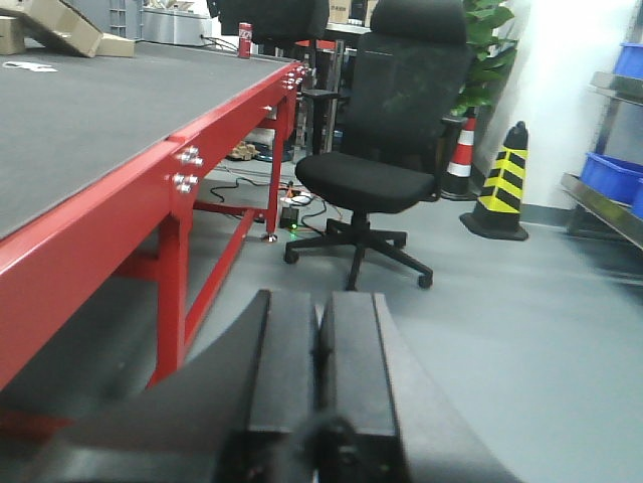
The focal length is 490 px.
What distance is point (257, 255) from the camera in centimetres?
212.2

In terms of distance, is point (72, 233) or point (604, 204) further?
point (604, 204)

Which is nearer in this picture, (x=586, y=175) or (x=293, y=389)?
(x=293, y=389)

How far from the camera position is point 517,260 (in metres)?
2.37

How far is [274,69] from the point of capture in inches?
74.22

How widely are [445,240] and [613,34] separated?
1295 millimetres

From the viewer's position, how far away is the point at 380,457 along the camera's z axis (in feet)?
0.24

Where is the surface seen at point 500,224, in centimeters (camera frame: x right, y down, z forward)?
(100.0, 2.6, 258.6)

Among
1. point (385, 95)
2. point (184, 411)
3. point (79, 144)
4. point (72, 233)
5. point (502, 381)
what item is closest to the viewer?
point (184, 411)

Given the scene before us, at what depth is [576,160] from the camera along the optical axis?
2644 mm

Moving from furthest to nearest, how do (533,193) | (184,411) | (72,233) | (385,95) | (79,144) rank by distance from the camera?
(533,193) > (385,95) > (79,144) > (72,233) > (184,411)

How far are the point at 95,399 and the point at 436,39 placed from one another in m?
1.75

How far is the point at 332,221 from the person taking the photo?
2.27 metres

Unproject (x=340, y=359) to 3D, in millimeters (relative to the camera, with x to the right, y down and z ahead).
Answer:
(6, 26, 91)

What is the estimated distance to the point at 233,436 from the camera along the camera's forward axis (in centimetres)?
6.9

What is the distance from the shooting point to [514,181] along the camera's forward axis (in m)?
2.53

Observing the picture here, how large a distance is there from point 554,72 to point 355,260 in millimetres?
1515

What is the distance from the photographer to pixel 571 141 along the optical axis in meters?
2.62

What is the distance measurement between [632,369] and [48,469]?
2.00 m

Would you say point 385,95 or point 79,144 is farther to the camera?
point 385,95

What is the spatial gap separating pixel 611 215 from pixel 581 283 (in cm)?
32.9

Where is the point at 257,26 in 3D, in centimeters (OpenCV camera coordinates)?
(-22.3, -84.6, 217.7)

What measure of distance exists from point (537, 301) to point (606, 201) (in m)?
0.64
